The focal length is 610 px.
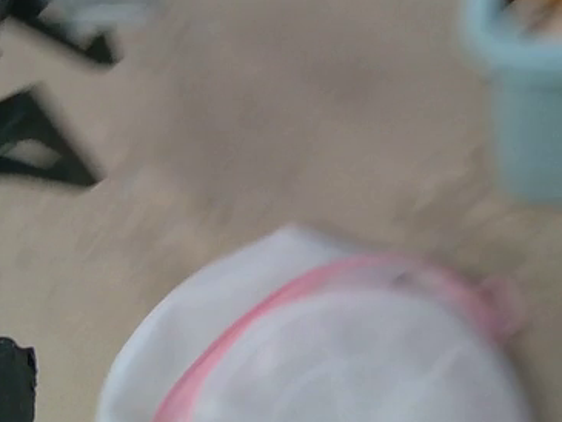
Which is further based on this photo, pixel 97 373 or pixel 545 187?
pixel 97 373

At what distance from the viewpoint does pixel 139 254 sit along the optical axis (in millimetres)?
419

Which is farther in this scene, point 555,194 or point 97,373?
point 97,373

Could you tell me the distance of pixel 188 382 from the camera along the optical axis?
30.1 centimetres

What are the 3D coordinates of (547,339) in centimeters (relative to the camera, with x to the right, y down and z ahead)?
(14.6, 7.0, 32.9)

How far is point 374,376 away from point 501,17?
18.9 cm

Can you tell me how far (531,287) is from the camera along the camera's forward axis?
1.139ft

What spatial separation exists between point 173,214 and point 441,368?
21.5 cm

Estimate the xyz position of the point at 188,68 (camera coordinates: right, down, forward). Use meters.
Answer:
(-0.080, -0.124, 0.521)

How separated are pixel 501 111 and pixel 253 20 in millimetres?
314

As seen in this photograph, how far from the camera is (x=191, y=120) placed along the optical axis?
483mm

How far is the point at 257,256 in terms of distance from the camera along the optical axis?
0.356 metres

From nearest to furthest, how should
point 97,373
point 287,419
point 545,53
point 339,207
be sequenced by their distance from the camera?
1. point 545,53
2. point 287,419
3. point 97,373
4. point 339,207

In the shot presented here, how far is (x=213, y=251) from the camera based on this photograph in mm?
407

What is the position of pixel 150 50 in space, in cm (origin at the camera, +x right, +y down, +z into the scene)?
(-11.9, -14.8, 54.8)

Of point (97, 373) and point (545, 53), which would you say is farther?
point (97, 373)

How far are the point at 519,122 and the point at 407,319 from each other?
11.4 centimetres

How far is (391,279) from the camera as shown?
13.77 inches

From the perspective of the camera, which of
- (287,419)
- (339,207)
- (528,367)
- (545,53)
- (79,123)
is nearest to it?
(545,53)

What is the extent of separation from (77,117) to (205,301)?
0.257 m

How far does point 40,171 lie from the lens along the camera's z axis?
29.6 centimetres

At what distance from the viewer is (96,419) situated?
0.358m

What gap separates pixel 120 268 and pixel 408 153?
213 mm
